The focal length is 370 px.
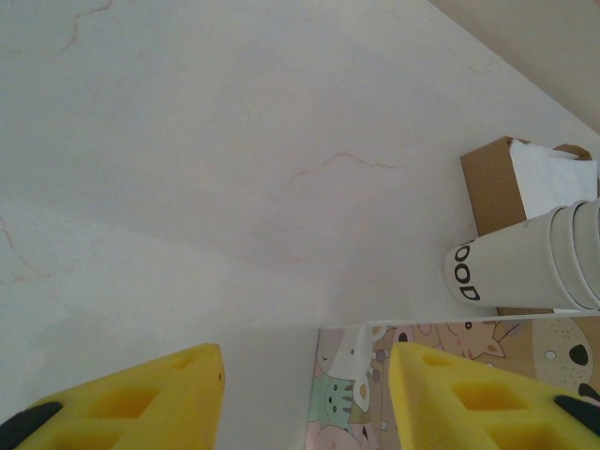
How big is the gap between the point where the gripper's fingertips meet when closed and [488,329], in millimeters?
109

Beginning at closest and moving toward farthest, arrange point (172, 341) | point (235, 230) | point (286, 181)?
1. point (172, 341)
2. point (235, 230)
3. point (286, 181)

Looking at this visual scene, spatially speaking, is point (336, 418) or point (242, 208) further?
point (242, 208)

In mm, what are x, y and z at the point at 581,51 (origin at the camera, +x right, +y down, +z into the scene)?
(431, -266, 560)

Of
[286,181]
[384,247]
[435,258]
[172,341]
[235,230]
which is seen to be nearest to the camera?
[172,341]

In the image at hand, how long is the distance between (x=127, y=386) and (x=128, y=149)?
0.209 meters

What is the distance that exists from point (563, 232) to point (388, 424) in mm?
198

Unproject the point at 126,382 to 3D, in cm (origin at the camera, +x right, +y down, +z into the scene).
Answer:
(-3.4, 3.1, 7.2)

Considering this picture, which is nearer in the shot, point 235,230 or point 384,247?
point 235,230

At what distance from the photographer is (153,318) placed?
8.95 inches

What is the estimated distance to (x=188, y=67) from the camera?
0.284 metres

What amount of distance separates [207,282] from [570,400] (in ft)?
0.713

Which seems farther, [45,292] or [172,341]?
[172,341]

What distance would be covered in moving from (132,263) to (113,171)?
0.062m

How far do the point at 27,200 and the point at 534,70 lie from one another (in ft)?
2.342

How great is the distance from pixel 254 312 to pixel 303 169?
127 millimetres

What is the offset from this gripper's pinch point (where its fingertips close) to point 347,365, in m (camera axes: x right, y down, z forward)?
(0.029, 0.058, 0.148)

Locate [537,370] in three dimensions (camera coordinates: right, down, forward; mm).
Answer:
(92, 57, 141)

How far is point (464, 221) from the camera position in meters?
0.413

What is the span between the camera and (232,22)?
0.316 metres

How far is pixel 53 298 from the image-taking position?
20.4 cm

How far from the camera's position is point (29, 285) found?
20.0 cm

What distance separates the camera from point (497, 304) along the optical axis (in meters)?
0.341

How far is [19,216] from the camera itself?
20.6 centimetres

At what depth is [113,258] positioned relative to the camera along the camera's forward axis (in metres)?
0.225

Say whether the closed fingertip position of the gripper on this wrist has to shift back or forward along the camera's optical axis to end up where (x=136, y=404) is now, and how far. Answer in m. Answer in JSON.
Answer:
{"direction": "back", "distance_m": 0.021}

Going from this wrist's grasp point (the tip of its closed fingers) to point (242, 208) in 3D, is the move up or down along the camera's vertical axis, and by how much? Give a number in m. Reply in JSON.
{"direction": "up", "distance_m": 0.047}
